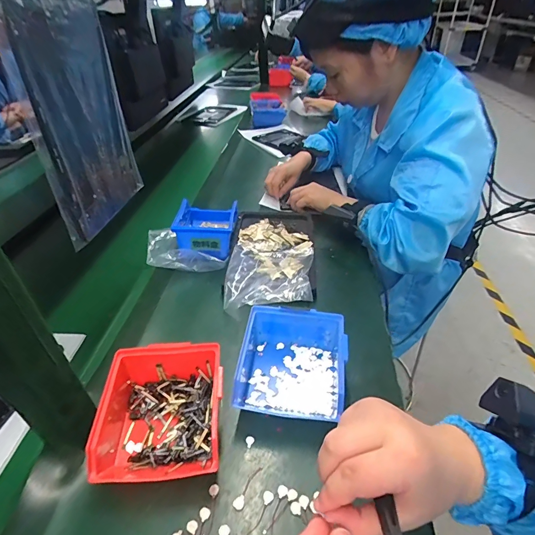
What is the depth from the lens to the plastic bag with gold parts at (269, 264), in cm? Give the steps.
Edge pixels: (268, 215), (268, 304)
Physical size across the view ~ 15.6 cm
Size in the image = 304 - 215 = 89 px
Focal length ~ 350 px
Depth = focal length * physical size / size in the image = 350 * 15.6 / 89 = 61.3 cm
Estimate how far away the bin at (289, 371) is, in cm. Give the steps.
Edge pixels: (237, 363), (347, 362)
Physical size across the view ~ 13.5 cm
Size in the image = sqrt((347 - 237)**2 + (363 - 362)**2) = 110 px
Depth = focal length * physical size / size in the image = 350 * 13.5 / 110 = 43.0 cm
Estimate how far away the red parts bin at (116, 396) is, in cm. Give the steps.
Edge pixels: (154, 343), (154, 482)
Physical size across the view ~ 15.1 cm
Size in the image = 482 - 343 = 139 px
Depth = focal length * physical size / size in the image = 350 * 15.1 / 139 = 38.0 cm
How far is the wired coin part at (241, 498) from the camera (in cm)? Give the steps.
Edge pixels: (260, 467), (238, 511)
Physical size across the view ~ 4.9 cm
Size in the image = sqrt((260 - 238)**2 + (511 - 467)**2) = 49 px
Depth = focal length * physical size / size in the image = 350 * 4.9 / 49 = 35.0 cm
